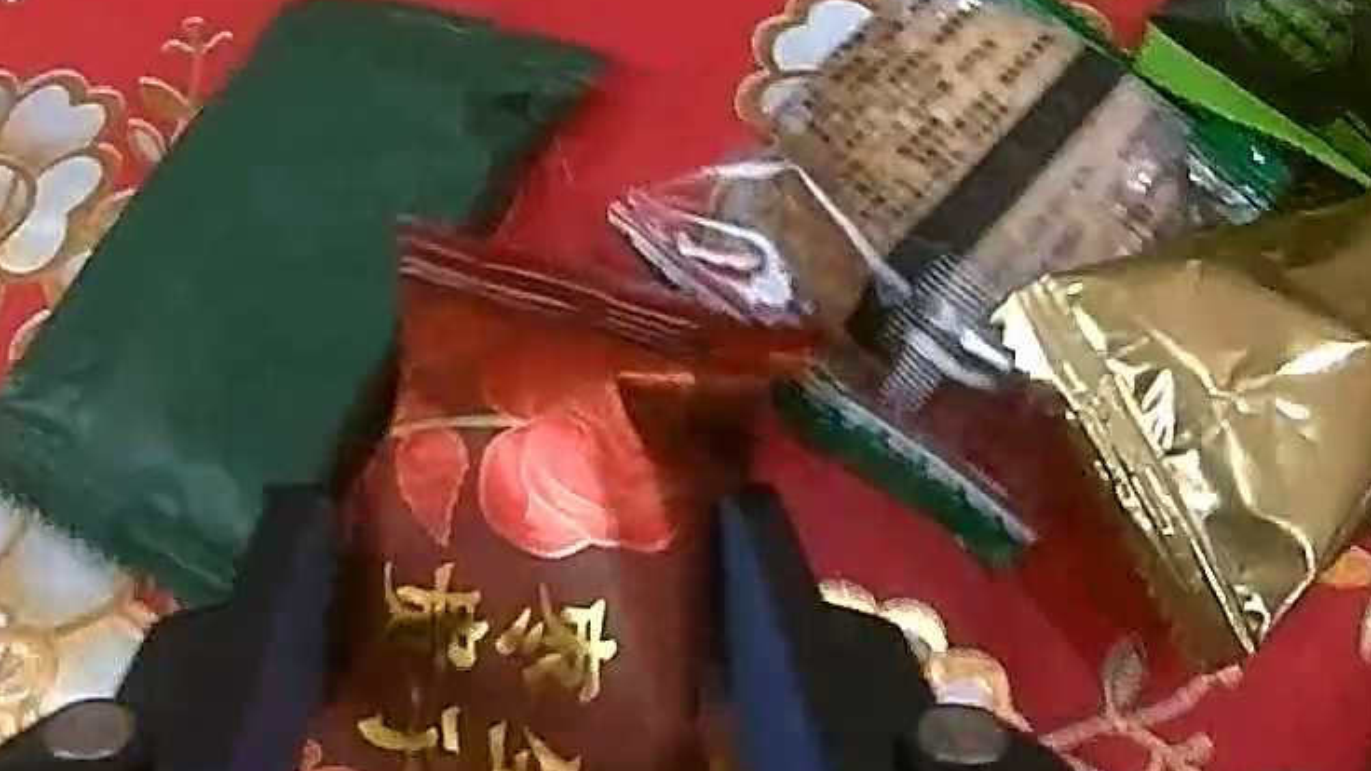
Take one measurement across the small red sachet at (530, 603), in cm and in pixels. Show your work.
Physical size ~ 3.6 cm
Edge pixels: (352, 568), (705, 638)
Size in pixels = sqrt((705 - 352)**2 + (638 - 568)**2) = 360 px
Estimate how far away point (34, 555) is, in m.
0.136
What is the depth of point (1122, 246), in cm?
12.3
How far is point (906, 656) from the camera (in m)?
0.087
